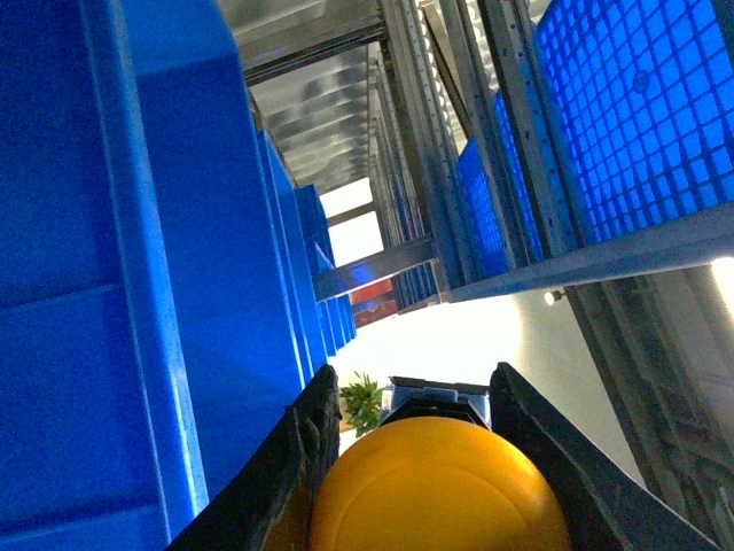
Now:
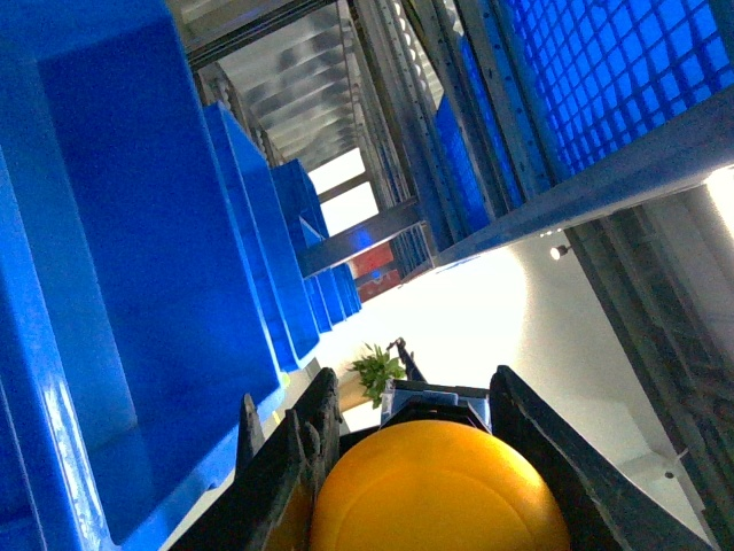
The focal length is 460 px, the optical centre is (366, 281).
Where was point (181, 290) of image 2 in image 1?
[220, 306]
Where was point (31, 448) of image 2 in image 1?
[163, 441]
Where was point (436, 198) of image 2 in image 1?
[451, 237]
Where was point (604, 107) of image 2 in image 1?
[635, 179]
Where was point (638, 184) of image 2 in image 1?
[674, 257]
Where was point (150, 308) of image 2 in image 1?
[189, 319]
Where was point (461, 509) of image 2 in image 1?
moved
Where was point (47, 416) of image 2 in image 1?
[177, 414]
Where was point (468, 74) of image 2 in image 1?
[499, 128]
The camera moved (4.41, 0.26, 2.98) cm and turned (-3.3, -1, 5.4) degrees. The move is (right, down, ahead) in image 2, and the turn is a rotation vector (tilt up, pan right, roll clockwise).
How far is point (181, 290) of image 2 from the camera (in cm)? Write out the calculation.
Match in image 1: (220, 306)
Lens distortion: small
Without the rotation = (220, 306) rotated by (3.3, 1, -5.4) degrees = (231, 293)
Disparity in x = 231 − 181 = 50 px
Pixels from centre = 231 − 366 = -135 px
Depth = (focal length × move right − pixels from centre × move ahead) ÷ disparity = (460 × 4.41 − (-135) × 2.98) ÷ 50 = (2028.6 − (-402.3)) ÷ 50 = 2430.9 ÷ 50 = 48.6 cm
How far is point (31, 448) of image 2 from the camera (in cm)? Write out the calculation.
Match in image 1: (163, 441)
Lens distortion: small
Without the rotation = (163, 441) rotated by (3.3, 1, -5.4) degrees = (191, 428)
Disparity in x = 191 − 31 = 160 px
Pixels from centre = 191 − 366 = -175 px
Depth = (focal length × move right − pixels from centre × move ahead) ÷ disparity = (460 × 4.41 − (-175) × 2.98) ÷ 160 = (2028.6 − (-521.5)) ÷ 160 = 2550.1 ÷ 160 = 15.9 cm
